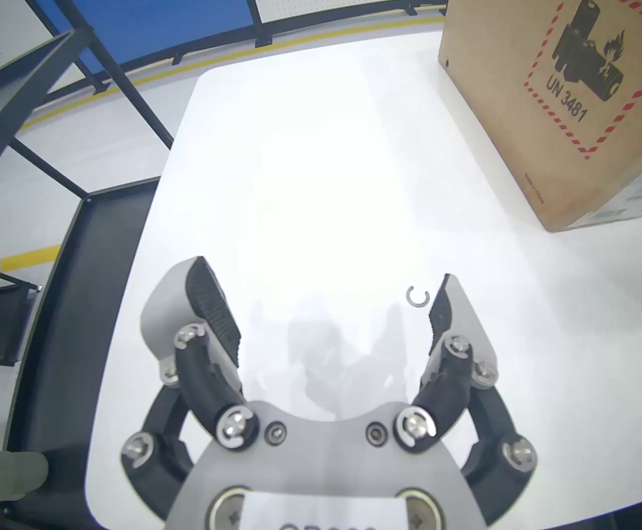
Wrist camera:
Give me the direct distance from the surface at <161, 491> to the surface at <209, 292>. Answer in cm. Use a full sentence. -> Measured in 3D, the distance from the surface at <161, 491> to the surface at <209, 292> is 6.7cm.
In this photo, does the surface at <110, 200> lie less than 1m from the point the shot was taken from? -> Yes
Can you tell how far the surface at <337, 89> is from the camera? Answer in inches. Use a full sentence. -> Measured from the camera, the surface at <337, 89> is 12.9in away.
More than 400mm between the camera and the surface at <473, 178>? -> No
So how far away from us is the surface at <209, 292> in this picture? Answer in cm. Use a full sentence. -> The distance between the lens and the surface at <209, 292> is 10.3cm.
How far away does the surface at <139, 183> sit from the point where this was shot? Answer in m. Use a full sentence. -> The surface at <139, 183> lies at roughly 0.644m from the camera.
